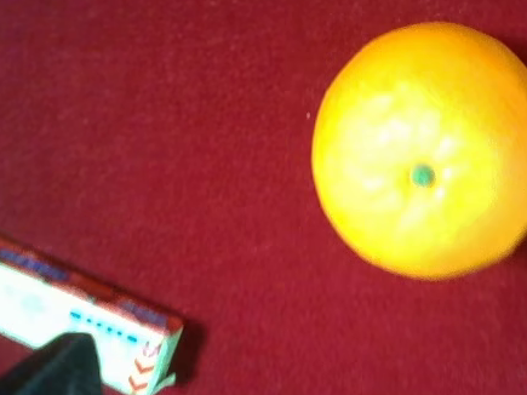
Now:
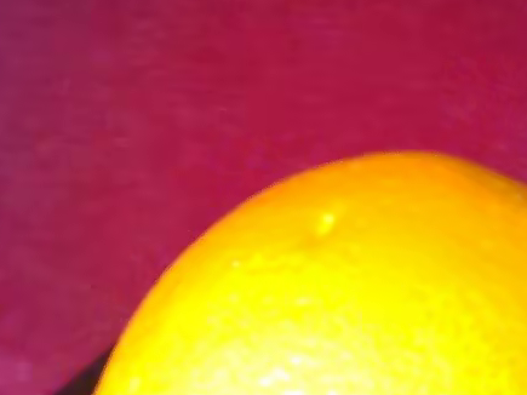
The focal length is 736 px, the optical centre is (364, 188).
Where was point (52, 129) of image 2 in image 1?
out of view
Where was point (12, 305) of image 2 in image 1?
out of view
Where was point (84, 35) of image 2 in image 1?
out of view
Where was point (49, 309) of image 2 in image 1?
out of view
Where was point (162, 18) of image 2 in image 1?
out of view
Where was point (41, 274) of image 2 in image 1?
out of view
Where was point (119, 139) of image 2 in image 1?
out of view
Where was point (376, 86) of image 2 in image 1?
out of view
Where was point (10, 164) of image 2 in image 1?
out of view
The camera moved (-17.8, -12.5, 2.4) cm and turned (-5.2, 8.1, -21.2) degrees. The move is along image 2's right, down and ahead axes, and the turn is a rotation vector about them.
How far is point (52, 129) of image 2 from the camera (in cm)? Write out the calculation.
Same point in image 1: out of view, so can't triangulate
Depth ≈ 24.5 cm
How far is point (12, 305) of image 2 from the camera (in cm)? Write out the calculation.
Same point in image 1: out of view, so can't triangulate
Depth ≈ 26.3 cm
